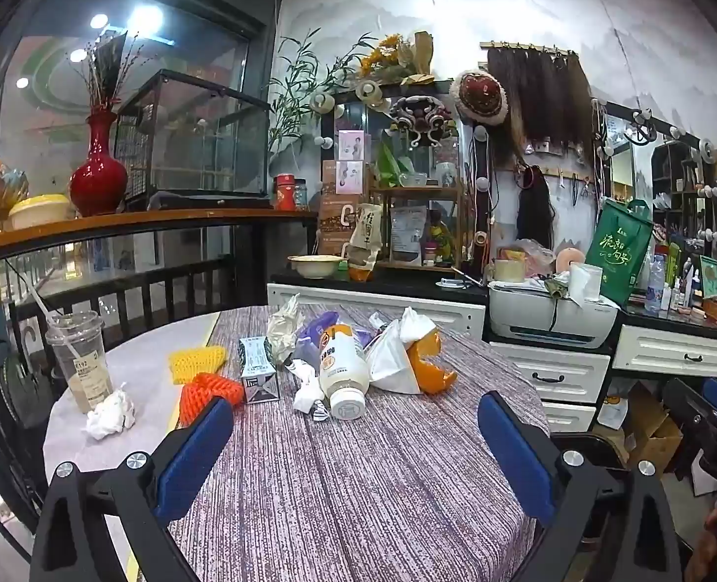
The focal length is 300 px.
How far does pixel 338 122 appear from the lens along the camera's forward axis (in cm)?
128.3

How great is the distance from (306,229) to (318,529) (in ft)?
4.409

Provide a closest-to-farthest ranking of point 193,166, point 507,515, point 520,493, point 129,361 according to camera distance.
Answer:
1. point 520,493
2. point 507,515
3. point 129,361
4. point 193,166

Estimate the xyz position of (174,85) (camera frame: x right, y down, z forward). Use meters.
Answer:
(-0.653, -0.754, 0.752)

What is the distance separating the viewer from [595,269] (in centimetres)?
66.7

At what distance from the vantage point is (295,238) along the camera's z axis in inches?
60.47

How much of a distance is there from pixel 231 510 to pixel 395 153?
125.9cm

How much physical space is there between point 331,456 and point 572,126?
137.0cm

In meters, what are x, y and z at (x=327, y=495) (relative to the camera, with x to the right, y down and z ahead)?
(-0.027, 0.174, 0.215)

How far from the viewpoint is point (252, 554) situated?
14.6 cm

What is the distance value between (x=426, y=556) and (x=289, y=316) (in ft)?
1.255

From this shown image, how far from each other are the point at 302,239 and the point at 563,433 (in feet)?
4.513

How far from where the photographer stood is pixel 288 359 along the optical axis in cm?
45.5

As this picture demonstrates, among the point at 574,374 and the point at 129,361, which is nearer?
the point at 129,361

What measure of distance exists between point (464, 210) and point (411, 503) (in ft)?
3.598

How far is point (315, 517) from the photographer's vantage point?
19.0 cm

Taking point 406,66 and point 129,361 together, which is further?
point 406,66

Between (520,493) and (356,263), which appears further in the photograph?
(356,263)

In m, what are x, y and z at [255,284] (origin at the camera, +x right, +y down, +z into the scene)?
(-0.561, -0.042, 1.593)

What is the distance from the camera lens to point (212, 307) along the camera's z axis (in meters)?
1.577

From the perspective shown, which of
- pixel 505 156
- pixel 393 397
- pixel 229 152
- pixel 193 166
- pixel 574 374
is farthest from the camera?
pixel 229 152

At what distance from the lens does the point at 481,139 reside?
1029 millimetres

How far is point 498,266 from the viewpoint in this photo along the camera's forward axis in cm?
85.3
